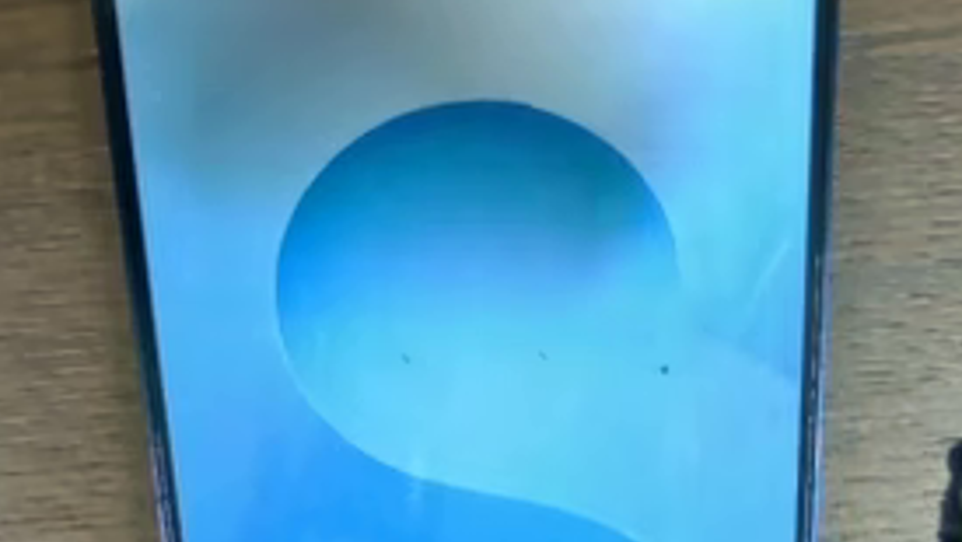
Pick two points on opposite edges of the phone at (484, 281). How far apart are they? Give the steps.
Physical span ≈ 7.6 cm
Endpoints: (131, 281), (823, 281)
Apparent span = 823 - 131 = 692 px
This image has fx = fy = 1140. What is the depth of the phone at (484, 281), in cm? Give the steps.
Depth = focal length · physical span / apparent span = 1140 · 7.6 / 692 = 12.5 cm
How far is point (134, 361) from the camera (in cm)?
13.6
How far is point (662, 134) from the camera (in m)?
0.119
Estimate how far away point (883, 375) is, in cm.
13.7
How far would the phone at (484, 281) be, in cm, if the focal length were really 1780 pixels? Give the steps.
Depth = focal length · physical span / apparent span = 1780 · 7.6 / 692 = 19.5 cm
